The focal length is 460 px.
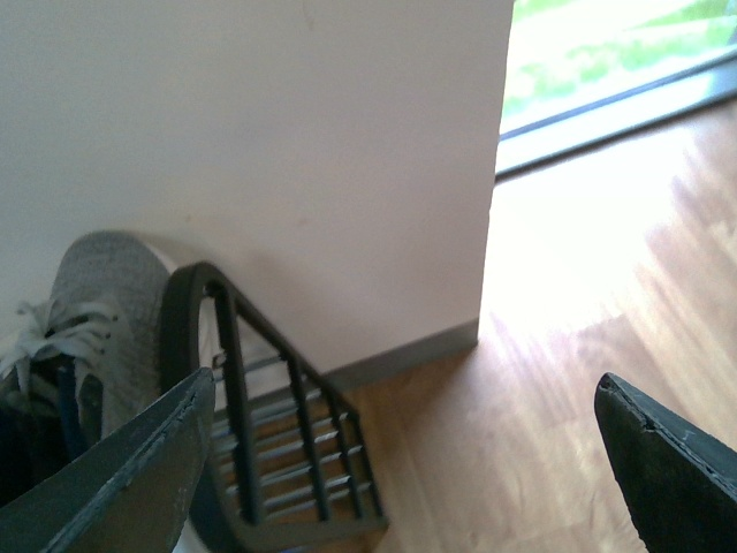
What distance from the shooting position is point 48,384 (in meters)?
0.206

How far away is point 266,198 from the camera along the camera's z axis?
33.9cm

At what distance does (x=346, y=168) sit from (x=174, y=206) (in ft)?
0.408

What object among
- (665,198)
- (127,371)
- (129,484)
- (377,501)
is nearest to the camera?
(129,484)

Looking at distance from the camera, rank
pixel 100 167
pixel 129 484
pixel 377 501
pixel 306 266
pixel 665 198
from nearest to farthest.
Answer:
pixel 129 484
pixel 100 167
pixel 306 266
pixel 377 501
pixel 665 198

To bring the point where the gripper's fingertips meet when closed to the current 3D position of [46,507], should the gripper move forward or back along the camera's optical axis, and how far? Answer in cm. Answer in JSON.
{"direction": "back", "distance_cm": 4.0}

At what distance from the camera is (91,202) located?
296 mm

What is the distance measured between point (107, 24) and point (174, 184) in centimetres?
10.6

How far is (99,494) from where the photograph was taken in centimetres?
6.3

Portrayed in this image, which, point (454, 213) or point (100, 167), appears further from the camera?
point (454, 213)

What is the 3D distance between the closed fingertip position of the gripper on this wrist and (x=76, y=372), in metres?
0.174

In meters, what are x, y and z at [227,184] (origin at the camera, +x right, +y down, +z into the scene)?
(-0.098, -0.067, 0.317)

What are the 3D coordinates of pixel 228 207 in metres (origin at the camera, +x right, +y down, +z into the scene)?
(-0.103, -0.054, 0.336)

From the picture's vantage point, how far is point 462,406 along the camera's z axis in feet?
2.411

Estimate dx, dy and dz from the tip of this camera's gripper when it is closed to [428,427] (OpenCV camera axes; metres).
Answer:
(0.087, 0.209, 0.627)

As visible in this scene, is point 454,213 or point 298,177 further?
point 454,213

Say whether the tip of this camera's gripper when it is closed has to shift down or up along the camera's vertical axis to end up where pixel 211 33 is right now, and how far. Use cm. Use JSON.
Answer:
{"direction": "up", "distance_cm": 14.9}

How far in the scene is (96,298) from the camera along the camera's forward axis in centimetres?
23.9

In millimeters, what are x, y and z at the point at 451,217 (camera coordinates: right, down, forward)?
(78, -61, 432)

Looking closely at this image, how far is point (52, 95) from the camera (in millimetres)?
234

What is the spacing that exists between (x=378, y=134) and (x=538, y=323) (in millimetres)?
566

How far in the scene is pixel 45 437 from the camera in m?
0.198

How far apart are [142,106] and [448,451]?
0.630 metres

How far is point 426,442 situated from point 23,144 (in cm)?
63.5

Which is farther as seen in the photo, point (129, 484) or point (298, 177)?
point (298, 177)

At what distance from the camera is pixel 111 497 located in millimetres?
64

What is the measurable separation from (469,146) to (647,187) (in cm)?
68.9
